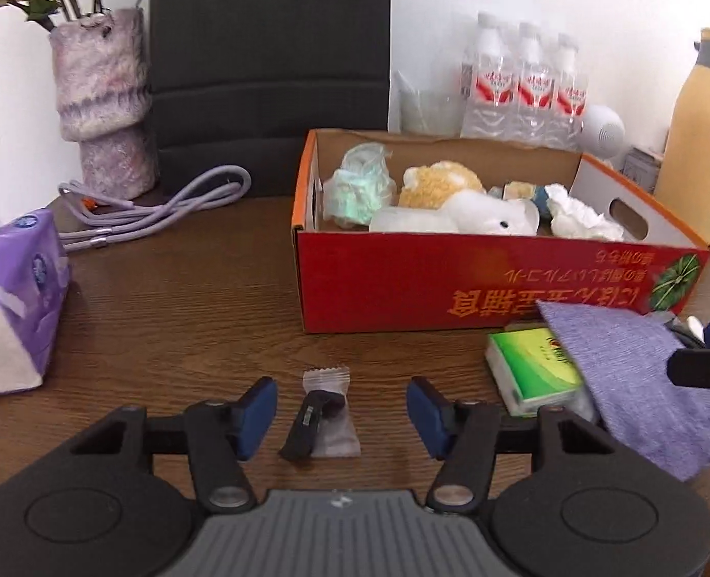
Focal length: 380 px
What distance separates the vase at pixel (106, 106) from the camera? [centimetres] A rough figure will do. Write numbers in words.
Thirty-two centimetres.
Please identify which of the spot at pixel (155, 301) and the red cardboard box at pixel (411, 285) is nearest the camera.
The red cardboard box at pixel (411, 285).
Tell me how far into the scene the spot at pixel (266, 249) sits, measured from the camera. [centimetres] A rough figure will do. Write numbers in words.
Thirty-one centimetres.
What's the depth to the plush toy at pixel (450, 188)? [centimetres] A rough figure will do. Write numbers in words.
Twenty-nine centimetres.
